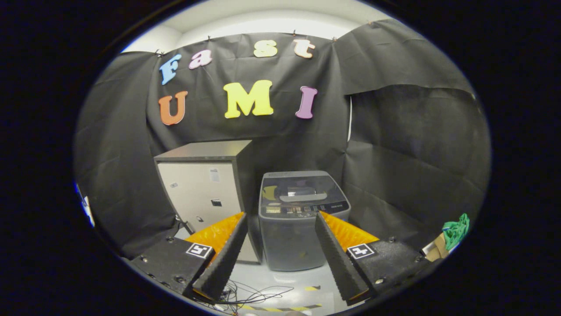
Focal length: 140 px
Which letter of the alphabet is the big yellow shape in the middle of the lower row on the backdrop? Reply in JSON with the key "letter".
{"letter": "M"}
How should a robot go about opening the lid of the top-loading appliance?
Grip the front edge of the lid gently and lift it upward slowly, without forcing it.
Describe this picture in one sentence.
A fisheye view shows two gripper fingers with orange parts in front of a metal cabinet and a washing machine, with colourful letters hung on black fabric behind them.
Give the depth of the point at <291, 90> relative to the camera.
83.3 centimetres or so.
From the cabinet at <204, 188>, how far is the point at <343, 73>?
About 112.4 centimetres.
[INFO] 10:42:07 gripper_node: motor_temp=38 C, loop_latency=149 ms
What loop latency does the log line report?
The log reports a loop latency of 149 ms.
